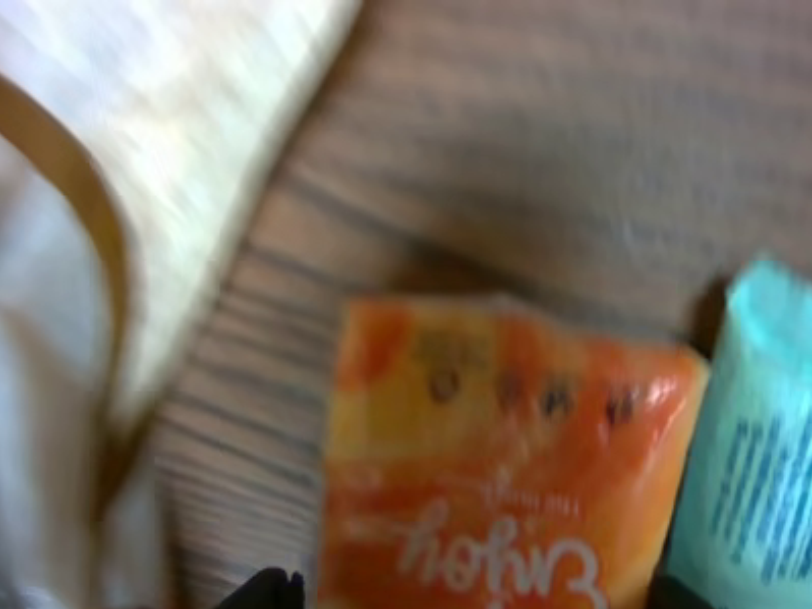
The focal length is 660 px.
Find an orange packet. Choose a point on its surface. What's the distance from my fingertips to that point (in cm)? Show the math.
Where the fingertips would meet: pixel (472, 607), depth ≈ 9.5 cm
Orange packet: pixel (513, 420), depth ≈ 8.5 cm
Forward = object depth − fingertip depth = 8.5 − 9.5 = -1.0 cm
Right of the fingertips ≈ 0.5 cm
Down from the fingertips ≈ -2.8 cm
Straight-line distance = √(forward² + right² + down²) = √((-1.0)² + 0.5² + (-2.8)²) = 3.0 cm
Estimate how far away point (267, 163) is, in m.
0.11
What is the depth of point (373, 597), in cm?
8.6
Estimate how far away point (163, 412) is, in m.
0.12
